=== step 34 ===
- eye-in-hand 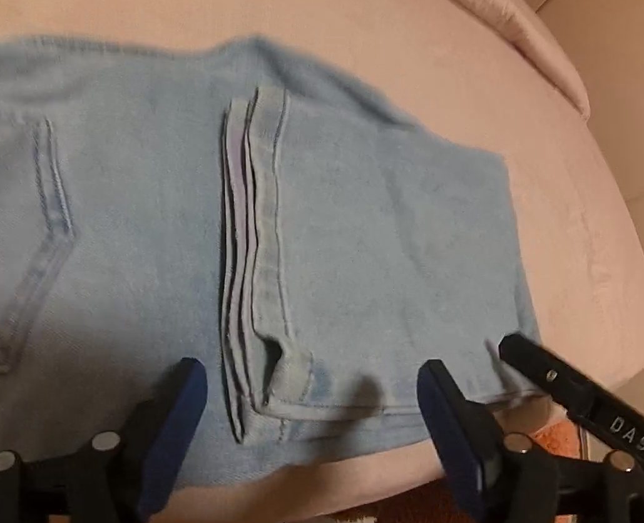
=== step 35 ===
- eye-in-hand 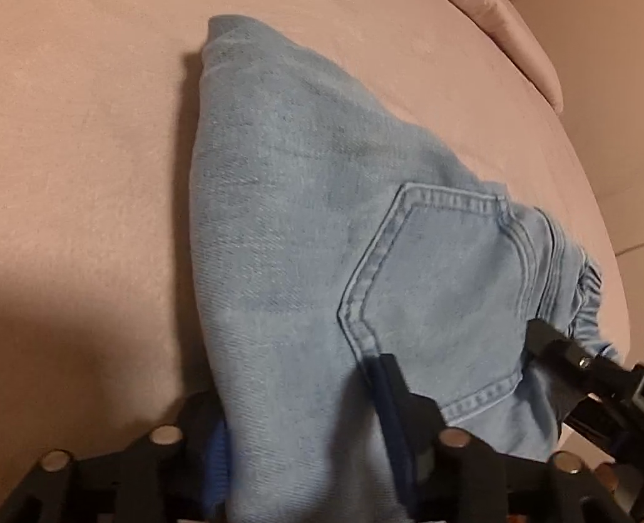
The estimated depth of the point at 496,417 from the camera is 6 in.
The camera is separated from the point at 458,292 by 6 in.
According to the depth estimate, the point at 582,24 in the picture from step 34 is 41 in from the camera.
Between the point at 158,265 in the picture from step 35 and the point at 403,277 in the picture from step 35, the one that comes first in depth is the point at 158,265 in the picture from step 35.
